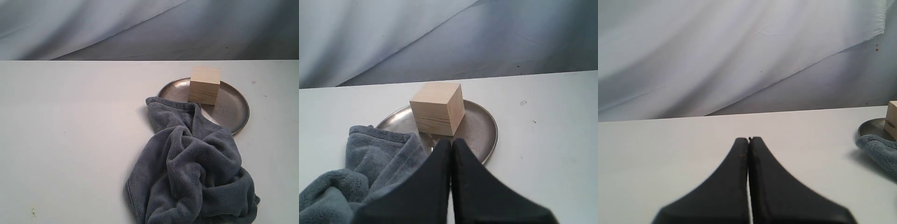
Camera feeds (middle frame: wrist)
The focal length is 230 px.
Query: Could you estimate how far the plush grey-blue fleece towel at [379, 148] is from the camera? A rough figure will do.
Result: Around 44 centimetres
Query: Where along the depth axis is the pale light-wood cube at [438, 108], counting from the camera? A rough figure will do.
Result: Around 43 centimetres
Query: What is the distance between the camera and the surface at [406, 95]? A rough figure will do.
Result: Around 64 centimetres
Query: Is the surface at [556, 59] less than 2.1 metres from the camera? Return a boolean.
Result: True
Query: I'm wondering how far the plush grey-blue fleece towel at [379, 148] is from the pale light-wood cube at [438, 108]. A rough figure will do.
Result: Around 13 centimetres
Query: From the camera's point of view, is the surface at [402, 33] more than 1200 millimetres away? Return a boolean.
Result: False
